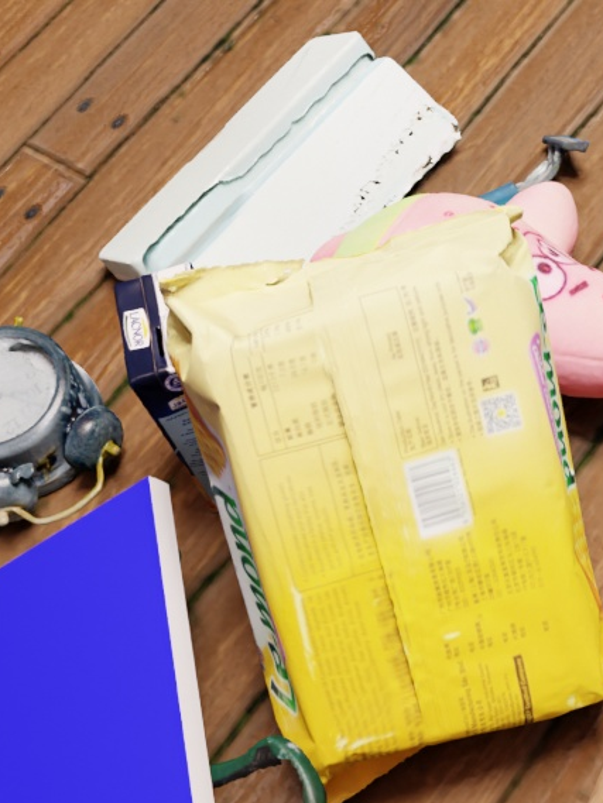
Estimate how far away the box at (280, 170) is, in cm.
75.8
